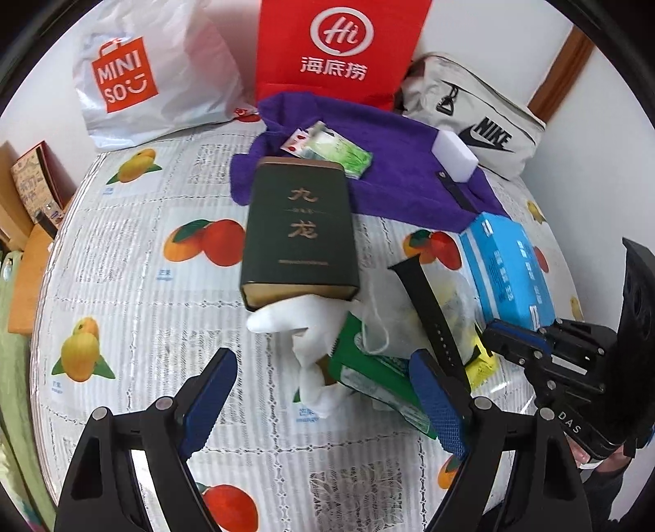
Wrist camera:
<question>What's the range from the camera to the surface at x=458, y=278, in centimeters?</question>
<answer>21.7 centimetres</answer>
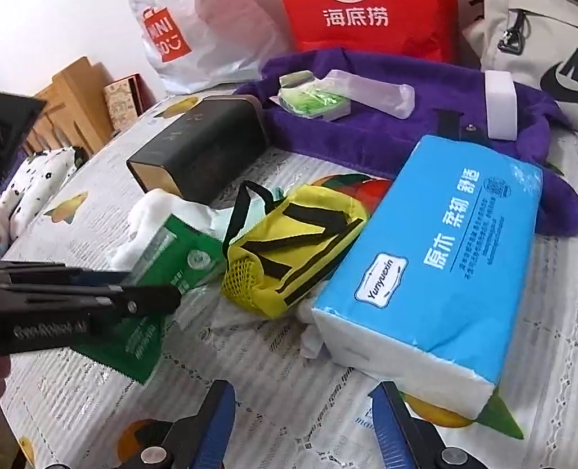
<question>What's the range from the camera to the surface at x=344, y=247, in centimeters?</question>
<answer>21.3 centimetres</answer>
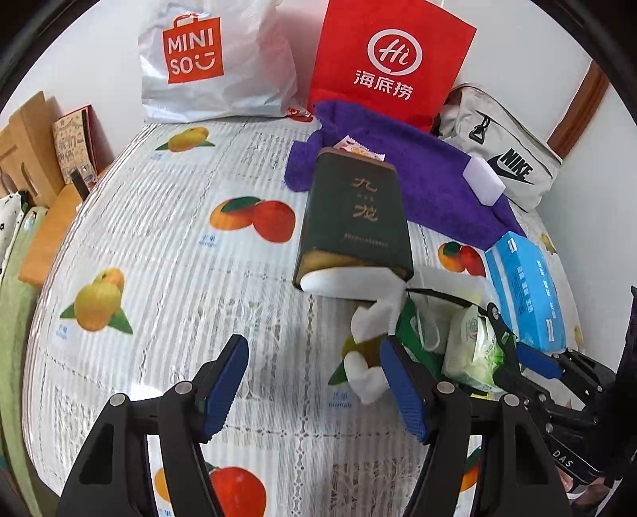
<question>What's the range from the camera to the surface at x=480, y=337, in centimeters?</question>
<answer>14.4 centimetres</answer>
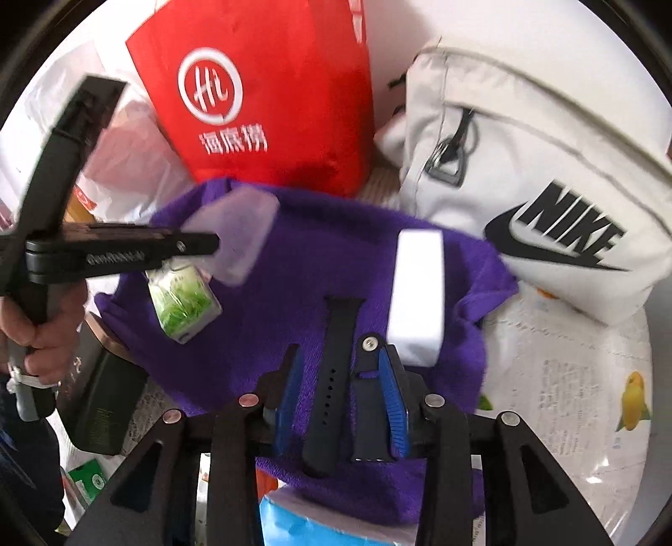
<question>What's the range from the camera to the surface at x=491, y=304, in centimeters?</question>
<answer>15.4 centimetres</answer>
